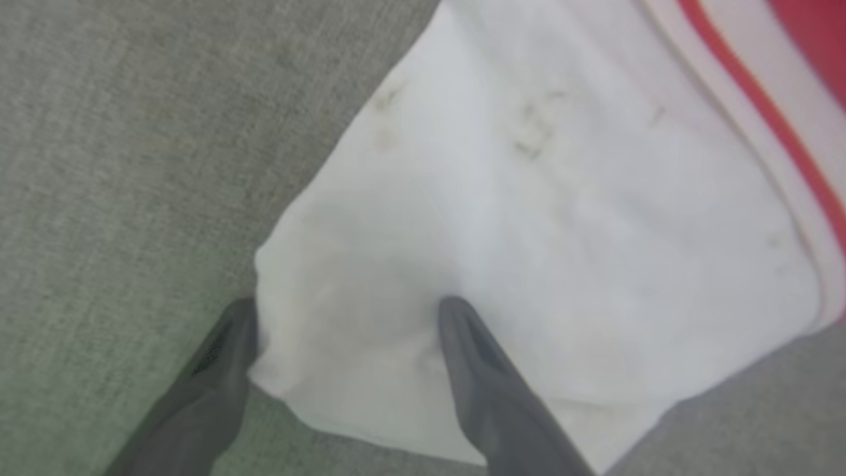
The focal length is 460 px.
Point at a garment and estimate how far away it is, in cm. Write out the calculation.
Pixel: (587, 178)
Endpoints: (426, 29), (659, 415)
Span in the image = √((659 − 426)² + (415 − 29)²) = 451 px
Physical span ≈ 10.0 cm
Depth = focal length × physical span ÷ span in the image = 460 × 10.0 ÷ 451 = 10.2 cm
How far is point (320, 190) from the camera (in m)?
0.091
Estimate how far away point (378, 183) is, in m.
0.093
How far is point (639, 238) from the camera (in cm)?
9.8
